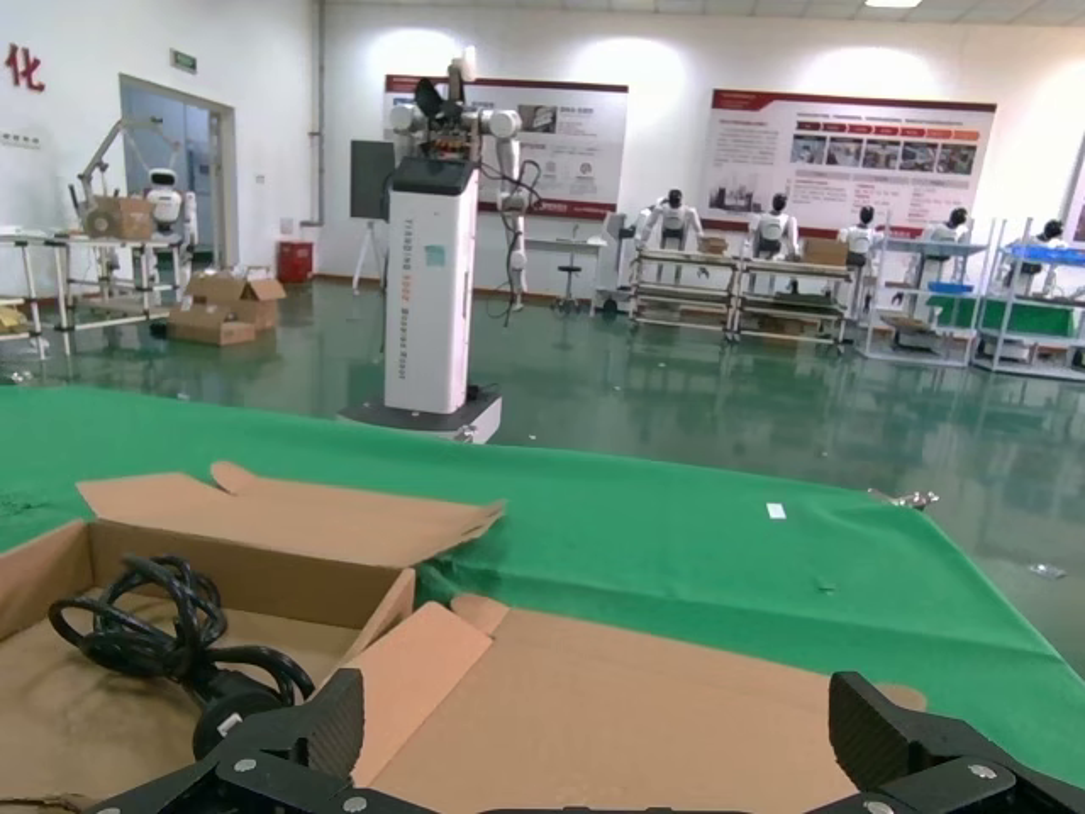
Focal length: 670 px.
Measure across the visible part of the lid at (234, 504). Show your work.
True size ~ 30.5 cm
Opposite edges: (84, 482), (468, 539)
Size in the image = sqrt((468 - 84)**2 + (539 - 482)**2) = 388 px
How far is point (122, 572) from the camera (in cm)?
46.8
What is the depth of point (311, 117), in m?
7.005
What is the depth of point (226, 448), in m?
0.759
